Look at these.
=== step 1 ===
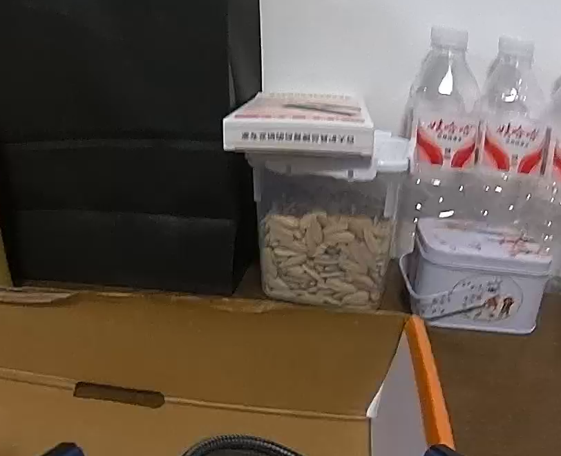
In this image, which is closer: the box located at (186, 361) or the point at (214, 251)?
It looks like the box located at (186, 361) is nearer.

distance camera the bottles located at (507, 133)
Around 40.4 centimeters.

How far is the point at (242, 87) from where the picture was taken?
I'd say 39.0 centimeters.

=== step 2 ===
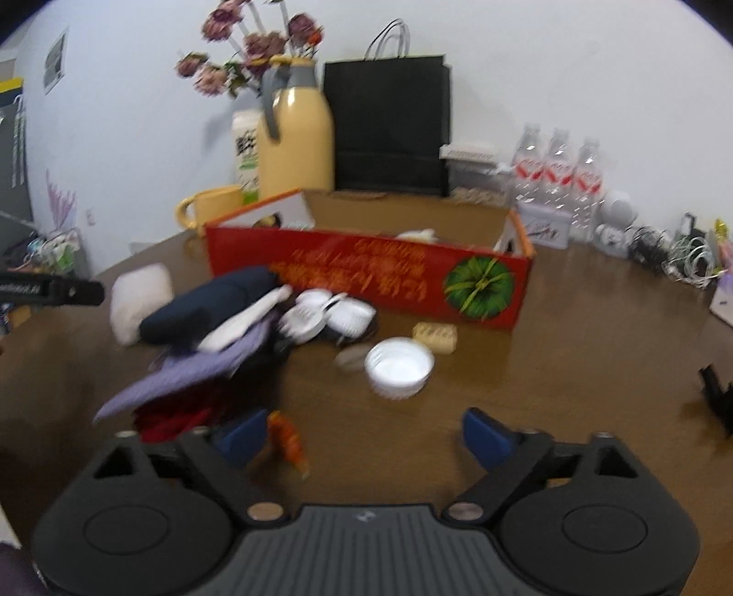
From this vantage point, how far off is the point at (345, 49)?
It's about 57.1 centimeters away.

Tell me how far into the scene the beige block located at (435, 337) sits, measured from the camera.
25.4 centimeters.

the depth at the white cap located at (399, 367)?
21.3 centimeters, roughly.

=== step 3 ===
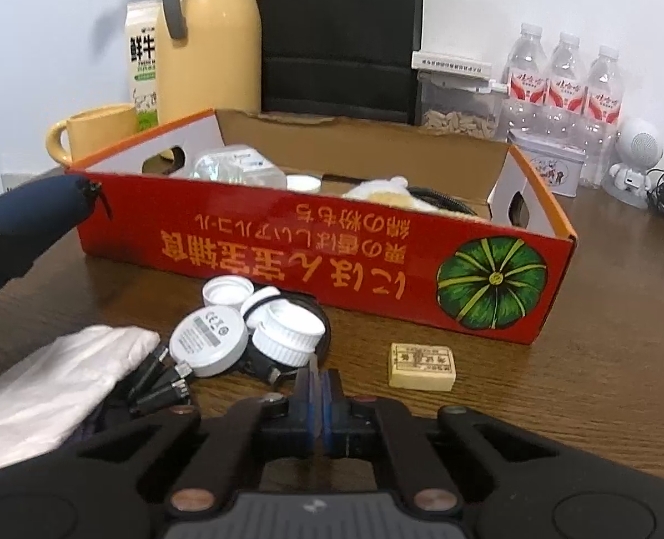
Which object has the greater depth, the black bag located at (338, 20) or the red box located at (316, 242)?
The black bag is more distant.

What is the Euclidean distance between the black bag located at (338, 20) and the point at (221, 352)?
About 48.6 centimeters apart.

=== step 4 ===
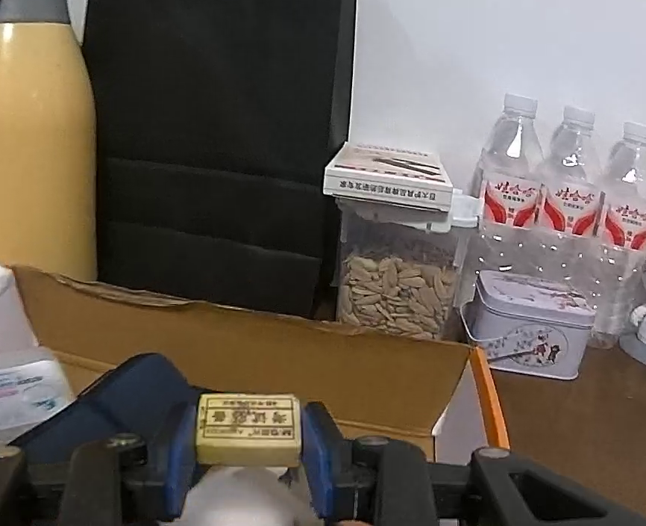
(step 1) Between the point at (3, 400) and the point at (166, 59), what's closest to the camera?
I'd say the point at (3, 400).

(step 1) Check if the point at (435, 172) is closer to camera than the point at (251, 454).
No

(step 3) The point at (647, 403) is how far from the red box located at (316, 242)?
Straight line: 21.6 centimeters.

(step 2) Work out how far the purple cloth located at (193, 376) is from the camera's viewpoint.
That's 14.1 centimeters.

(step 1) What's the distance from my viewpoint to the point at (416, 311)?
It's roughly 37.8 centimeters from the lens.

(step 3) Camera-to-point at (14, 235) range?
About 13.3 centimeters.

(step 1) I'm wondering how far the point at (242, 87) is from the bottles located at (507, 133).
roughly 22.1 centimeters

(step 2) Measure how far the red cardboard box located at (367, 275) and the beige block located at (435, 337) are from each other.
8.5 centimeters or so.

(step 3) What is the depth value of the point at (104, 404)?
It's roughly 14.7 centimeters from the lens.

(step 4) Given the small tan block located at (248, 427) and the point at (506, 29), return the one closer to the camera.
Going with the small tan block located at (248, 427).

